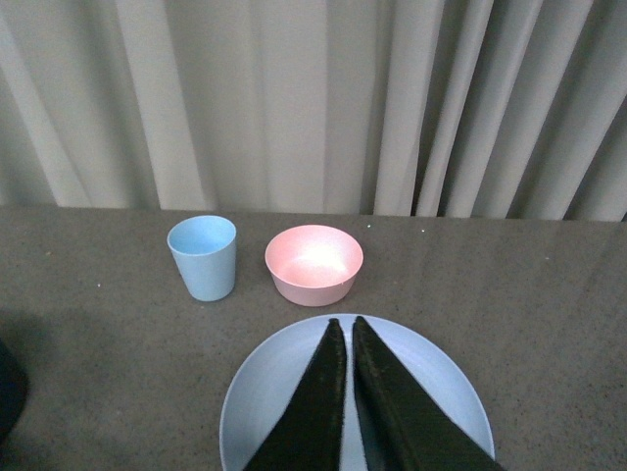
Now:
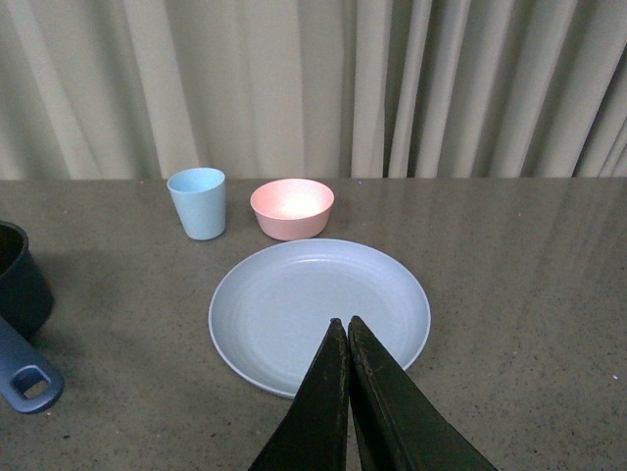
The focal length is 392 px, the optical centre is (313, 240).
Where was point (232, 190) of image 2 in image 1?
[241, 229]
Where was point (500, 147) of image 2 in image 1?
[543, 185]
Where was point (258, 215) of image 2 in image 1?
[274, 277]
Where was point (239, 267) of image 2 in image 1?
[255, 356]
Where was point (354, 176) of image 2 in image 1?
[378, 212]
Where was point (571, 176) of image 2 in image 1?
[622, 219]
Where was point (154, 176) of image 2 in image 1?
[152, 203]
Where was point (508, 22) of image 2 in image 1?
[574, 50]
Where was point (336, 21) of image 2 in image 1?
[370, 41]
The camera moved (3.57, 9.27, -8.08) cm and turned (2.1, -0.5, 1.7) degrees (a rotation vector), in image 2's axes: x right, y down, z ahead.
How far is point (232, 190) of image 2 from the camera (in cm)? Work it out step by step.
Same point in image 1: (241, 229)
Lens distortion: small
With the camera's turn undone = (241, 229) rotated by (-2.1, 0.5, -1.7) degrees = (244, 245)
Parallax in y = 245 − 190 = 55 px
Pixels from centre = 245 − 240 = 5 px
Depth = (focal length × move down − pixels from centre × move ahead) / parallax = (392 × 9.27 − 5 × (-8.08)) / 55 = (3633.84 − (-40.4)) / 55 = 3674.24 / 55 = 66.8 cm
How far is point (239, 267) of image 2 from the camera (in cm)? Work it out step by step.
Same point in image 1: (255, 356)
Lens distortion: small
With the camera's turn undone = (255, 356) rotated by (-2.1, 0.5, -1.7) degrees = (262, 373)
Parallax in y = 373 − 267 = 106 px
Pixels from centre = 373 − 240 = 133 px
Depth = (focal length × move down − pixels from centre × move ahead) / parallax = (392 × 9.27 − 133 × (-8.08)) / 106 = (3633.84 − (-1074.64)) / 106 = 4708.48 / 106 = 44.4 cm
